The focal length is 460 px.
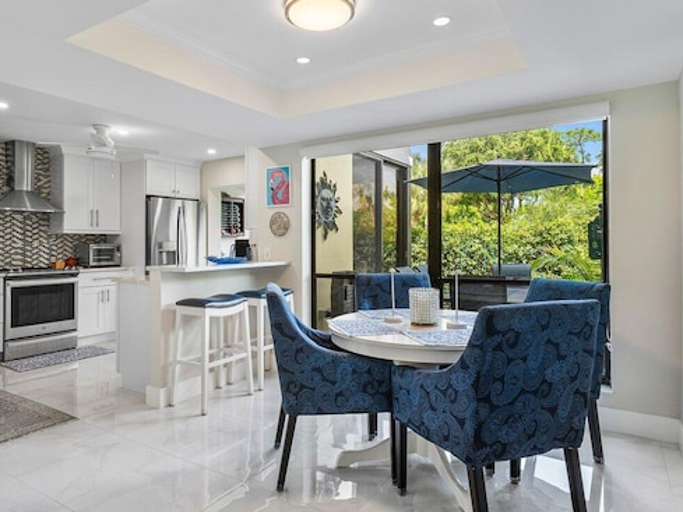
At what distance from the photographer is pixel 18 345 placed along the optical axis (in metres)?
4.66

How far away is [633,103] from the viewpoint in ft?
9.85

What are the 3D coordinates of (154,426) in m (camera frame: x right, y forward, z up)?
(-1.25, 3.03, -1.14)

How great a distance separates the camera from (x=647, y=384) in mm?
2980

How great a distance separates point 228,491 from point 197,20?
2.53 m

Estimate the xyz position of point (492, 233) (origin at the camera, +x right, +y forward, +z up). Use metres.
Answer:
(1.26, 3.90, 0.19)

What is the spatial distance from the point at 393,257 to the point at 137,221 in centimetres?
335

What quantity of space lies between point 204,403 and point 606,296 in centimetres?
264

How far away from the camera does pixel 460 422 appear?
1736 mm

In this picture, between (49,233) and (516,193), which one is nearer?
(516,193)

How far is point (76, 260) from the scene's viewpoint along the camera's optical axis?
18.5 ft

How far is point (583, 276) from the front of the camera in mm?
3404

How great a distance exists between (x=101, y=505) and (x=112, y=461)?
47 centimetres

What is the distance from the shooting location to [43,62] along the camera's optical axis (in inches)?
95.7

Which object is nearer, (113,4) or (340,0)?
(113,4)

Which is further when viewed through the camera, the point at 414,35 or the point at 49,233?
the point at 49,233

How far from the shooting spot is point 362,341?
212 cm

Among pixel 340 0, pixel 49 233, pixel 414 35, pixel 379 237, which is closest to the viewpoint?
pixel 340 0

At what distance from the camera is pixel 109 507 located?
207cm

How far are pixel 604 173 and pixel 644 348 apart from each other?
1.17 meters

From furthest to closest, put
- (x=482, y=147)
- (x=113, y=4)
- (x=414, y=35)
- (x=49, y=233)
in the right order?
(x=49, y=233) > (x=482, y=147) > (x=414, y=35) > (x=113, y=4)

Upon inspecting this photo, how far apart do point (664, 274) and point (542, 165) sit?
1.07 m

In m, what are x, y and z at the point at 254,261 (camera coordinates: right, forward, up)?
(-0.88, 4.59, -0.06)
